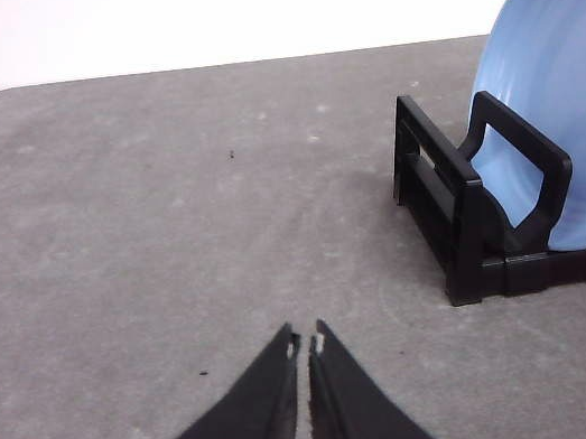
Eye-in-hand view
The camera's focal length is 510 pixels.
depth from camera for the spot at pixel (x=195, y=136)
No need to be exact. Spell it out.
Fifty-two centimetres

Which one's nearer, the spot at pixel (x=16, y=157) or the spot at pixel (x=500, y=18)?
The spot at pixel (x=500, y=18)

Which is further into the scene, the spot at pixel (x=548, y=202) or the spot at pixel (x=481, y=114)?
The spot at pixel (x=481, y=114)

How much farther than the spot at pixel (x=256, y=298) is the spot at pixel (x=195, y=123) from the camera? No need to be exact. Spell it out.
Twenty-four centimetres

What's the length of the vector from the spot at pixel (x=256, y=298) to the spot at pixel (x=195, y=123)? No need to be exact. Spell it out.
Twenty-nine centimetres

